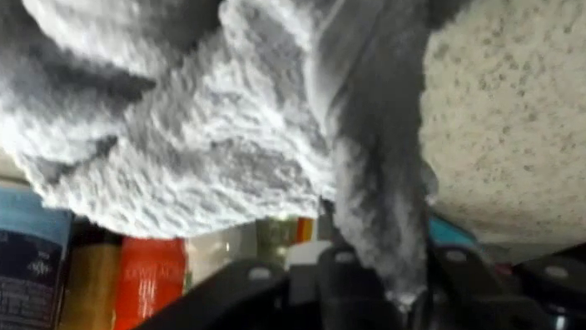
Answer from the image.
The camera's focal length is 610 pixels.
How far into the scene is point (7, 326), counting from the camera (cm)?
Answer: About 34 centimeters
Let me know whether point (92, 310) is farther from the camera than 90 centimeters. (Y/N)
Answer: N
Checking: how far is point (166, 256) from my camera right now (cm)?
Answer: About 38 centimeters
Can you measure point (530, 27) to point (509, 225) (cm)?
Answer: About 22 centimeters
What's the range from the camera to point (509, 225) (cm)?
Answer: About 43 centimeters
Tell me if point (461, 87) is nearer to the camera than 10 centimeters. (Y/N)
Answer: N
